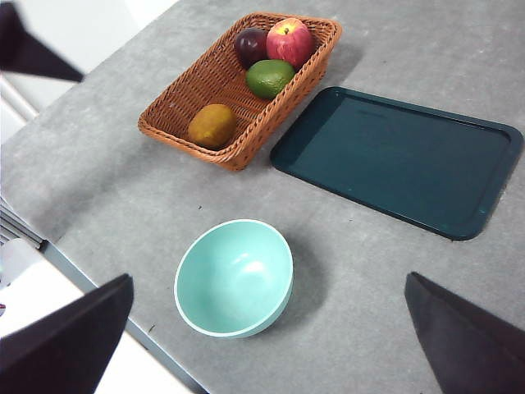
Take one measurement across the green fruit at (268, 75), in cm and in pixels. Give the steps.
Real size: about 6.3 cm
Edge pixels: (252, 92), (284, 60)
Size in pixels = sqrt((284 - 252)^2 + (92 - 60)^2) = 45 px
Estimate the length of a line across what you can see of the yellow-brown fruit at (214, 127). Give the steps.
Real size: about 5.8 cm
Edge pixels: (196, 115), (230, 138)
Size in pixels = sqrt((230 - 196)^2 + (138 - 115)^2) = 41 px
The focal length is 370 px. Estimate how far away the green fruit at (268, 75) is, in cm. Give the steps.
Distance from the camera = focal length * real size / size in pixels = 370 * 6.3 / 45 = 51.8 cm
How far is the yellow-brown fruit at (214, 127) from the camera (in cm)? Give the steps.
Distance from the camera = focal length * real size / size in pixels = 370 * 5.8 / 41 = 52.3 cm
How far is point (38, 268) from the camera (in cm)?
49.7
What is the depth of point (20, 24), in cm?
31.5
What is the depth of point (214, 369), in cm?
36.2
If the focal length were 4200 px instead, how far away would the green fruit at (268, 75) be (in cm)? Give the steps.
Distance from the camera = focal length * real size / size in pixels = 4200 * 6.3 / 45 = 588.0 cm
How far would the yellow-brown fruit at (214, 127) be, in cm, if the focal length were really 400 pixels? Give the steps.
Distance from the camera = focal length * real size / size in pixels = 400 * 5.8 / 41 = 56.6 cm
